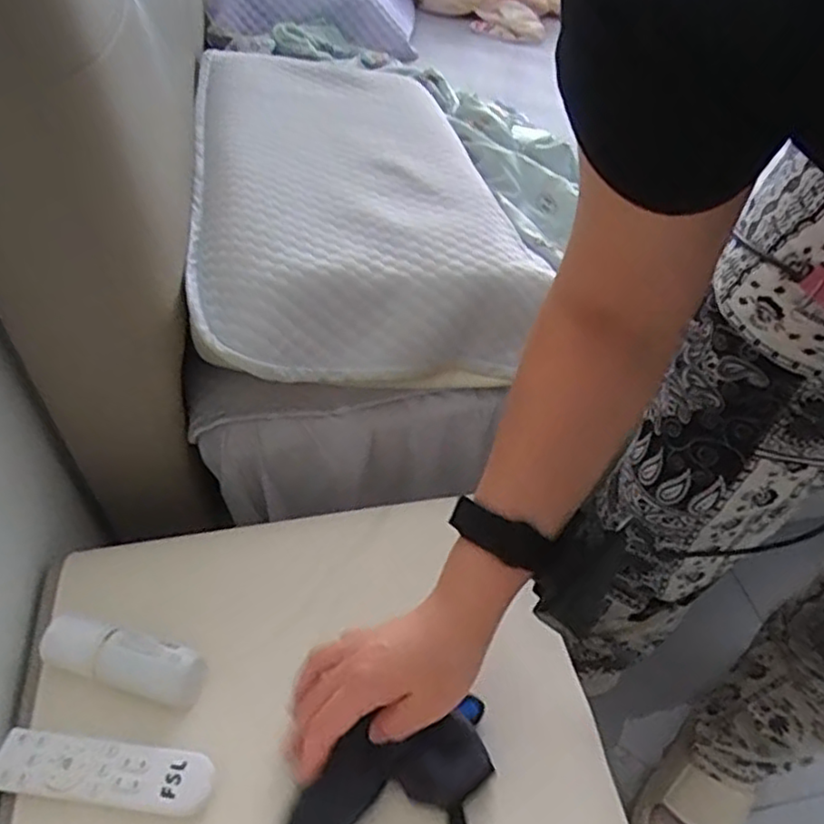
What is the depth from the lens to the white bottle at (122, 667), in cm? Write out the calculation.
Edge pixels: (44, 632), (202, 684)
Actual size across the view: about 12.2 cm
Apparent size = sqrt((202 - 44)^2 + (684 - 632)^2) = 166 px
Focal length: about 690 px
Distance from the camera = focal length * actual size / apparent size = 690 * 12.2 / 166 = 50.7 cm
